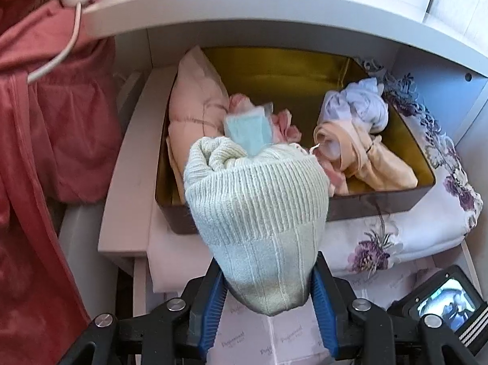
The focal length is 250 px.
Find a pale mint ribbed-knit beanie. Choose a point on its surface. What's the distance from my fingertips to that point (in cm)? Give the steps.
Where the fingertips would meet: pixel (269, 252), depth: about 13.1 cm
Pale mint ribbed-knit beanie: pixel (257, 200), depth: about 8.3 cm
Forward = object depth - fingertip depth = 8.3 - 13.1 = -4.8 cm
Right of the fingertips: about -0.4 cm
Down from the fingertips: about -3.0 cm
Straight-line distance = sqrt(forward^2 + right^2 + down^2) = sqrt((-4.8)^2 + (-0.4)^2 + (-3.0)^2) = 5.7 cm
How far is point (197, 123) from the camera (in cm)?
22.3
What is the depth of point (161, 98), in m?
0.348
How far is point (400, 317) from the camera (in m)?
0.070
